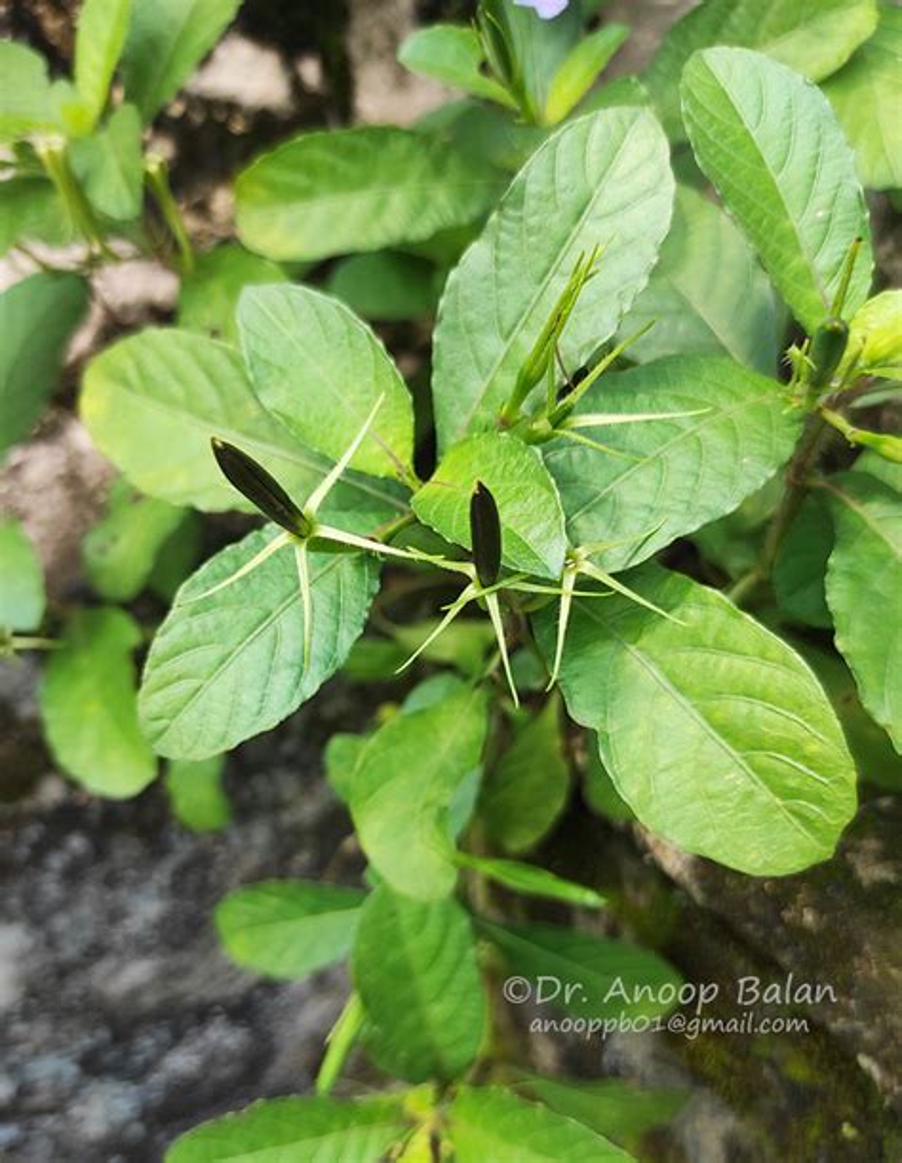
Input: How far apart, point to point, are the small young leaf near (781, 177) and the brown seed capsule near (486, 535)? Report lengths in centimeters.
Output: 8.1 centimeters
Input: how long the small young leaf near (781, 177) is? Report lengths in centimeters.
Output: 4.5 centimeters
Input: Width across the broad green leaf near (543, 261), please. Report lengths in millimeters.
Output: 24 millimeters
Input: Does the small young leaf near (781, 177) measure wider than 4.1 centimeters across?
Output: no
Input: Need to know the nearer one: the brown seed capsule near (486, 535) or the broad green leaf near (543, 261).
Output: the brown seed capsule
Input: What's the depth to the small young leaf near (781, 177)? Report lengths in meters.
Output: 0.245 meters
